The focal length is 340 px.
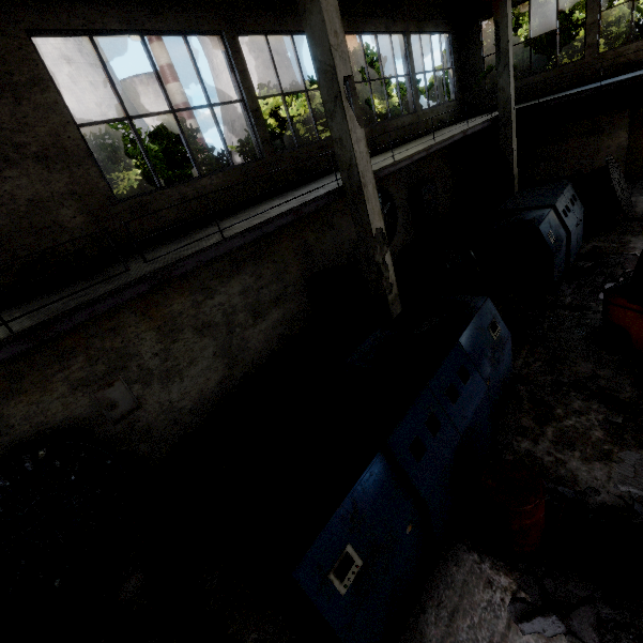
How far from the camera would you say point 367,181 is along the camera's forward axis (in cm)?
678

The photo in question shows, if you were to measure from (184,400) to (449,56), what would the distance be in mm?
17755

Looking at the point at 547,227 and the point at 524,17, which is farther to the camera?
the point at 524,17

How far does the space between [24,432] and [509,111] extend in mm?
16795

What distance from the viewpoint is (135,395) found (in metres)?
6.97

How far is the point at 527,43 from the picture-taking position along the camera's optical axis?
1585 cm

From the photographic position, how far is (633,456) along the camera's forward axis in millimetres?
4664

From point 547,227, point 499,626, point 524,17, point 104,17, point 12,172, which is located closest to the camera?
point 499,626

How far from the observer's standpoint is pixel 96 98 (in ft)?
198

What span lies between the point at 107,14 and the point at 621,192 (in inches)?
542

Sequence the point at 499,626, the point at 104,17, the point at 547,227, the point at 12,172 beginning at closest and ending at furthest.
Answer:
the point at 499,626 → the point at 12,172 → the point at 104,17 → the point at 547,227

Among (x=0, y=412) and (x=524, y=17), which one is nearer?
(x=0, y=412)

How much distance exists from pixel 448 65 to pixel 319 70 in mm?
13044

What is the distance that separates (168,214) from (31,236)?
2263mm

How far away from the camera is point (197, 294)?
7654mm

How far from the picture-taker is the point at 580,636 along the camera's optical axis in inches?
133

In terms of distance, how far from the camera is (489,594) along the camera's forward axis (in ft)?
12.7

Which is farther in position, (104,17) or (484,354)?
(104,17)

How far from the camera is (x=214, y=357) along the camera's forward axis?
8.14m

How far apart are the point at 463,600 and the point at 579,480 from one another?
7.39 ft

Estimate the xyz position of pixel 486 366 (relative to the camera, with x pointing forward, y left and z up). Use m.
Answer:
(5.40, -2.63, -0.71)

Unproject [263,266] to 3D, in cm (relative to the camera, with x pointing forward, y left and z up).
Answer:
(885, 148, 142)

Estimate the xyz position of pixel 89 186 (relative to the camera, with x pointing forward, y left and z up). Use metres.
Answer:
(6.01, 4.03, 2.35)
